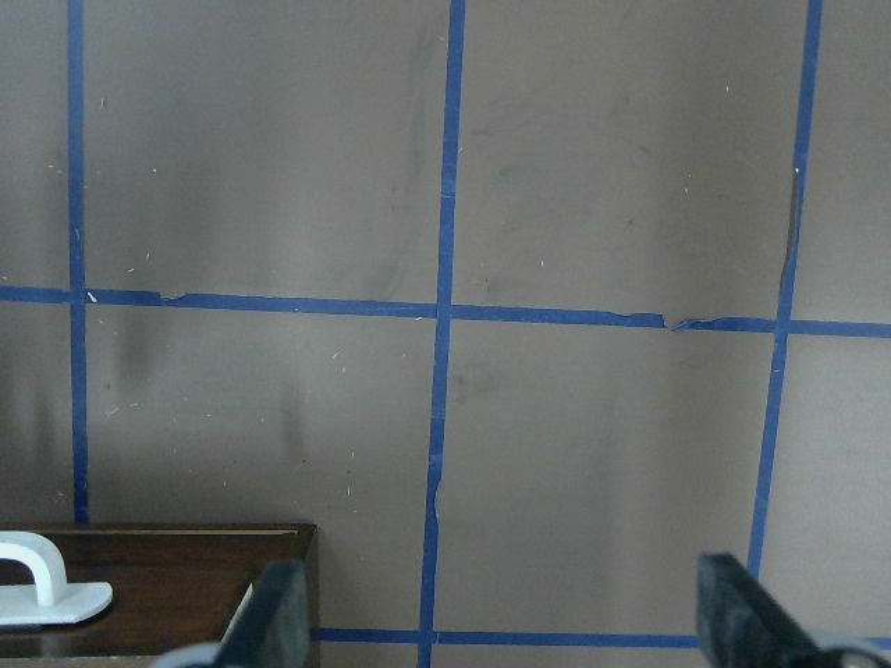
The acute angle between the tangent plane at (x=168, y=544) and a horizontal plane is 60°.
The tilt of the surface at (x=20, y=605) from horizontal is 28°.
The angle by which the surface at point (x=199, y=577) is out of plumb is 5°.
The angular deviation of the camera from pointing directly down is 8°.
